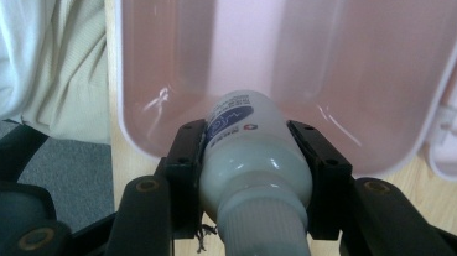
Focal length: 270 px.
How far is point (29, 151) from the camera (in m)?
0.43
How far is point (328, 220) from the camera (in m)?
0.08
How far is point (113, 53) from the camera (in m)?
0.25
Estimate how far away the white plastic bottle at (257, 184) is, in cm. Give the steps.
True size ≈ 3.1 cm
Endpoints: (200, 184), (311, 184)
Size in pixels = 311 - 200 = 111 px
Depth = focal length × true size / size in pixels = 270 × 3.1 / 111 = 7.5 cm
